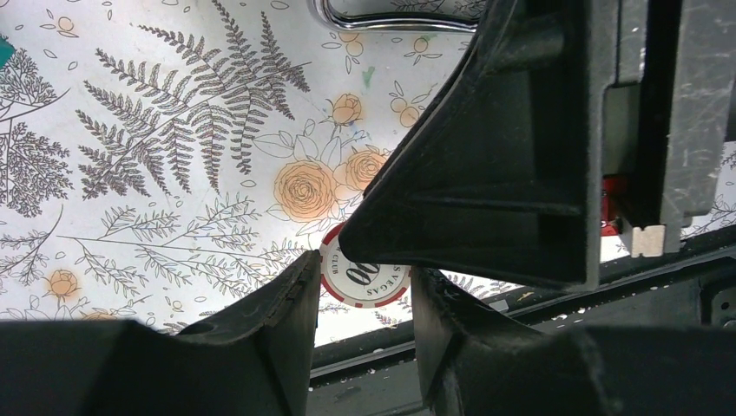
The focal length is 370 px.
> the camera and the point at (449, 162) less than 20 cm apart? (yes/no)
Yes.
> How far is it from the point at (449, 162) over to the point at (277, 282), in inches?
2.4 in.
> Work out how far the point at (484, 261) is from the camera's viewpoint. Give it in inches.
4.4 in.
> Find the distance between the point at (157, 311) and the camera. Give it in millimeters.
257 mm.
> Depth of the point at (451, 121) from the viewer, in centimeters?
9.9 cm.
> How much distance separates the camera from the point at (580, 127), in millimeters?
81 mm.
